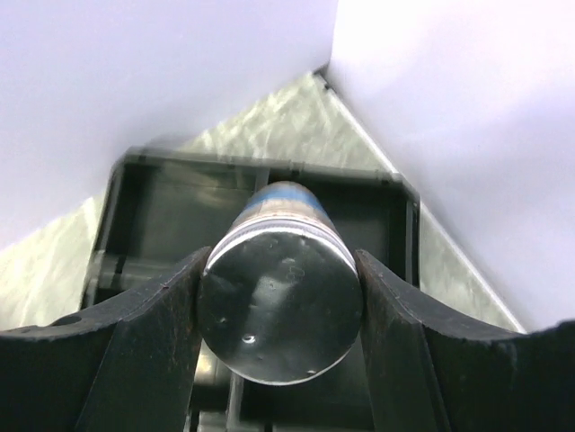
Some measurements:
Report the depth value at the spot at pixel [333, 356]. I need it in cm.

The spot at pixel [333, 356] appears at a camera distance of 11.7cm.

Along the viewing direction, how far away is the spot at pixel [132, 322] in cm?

Along the camera's viewing axis, the spot at pixel [132, 322] is 7.8cm out.

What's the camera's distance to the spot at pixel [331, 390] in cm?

The depth at the spot at pixel [331, 390] is 37.1cm.

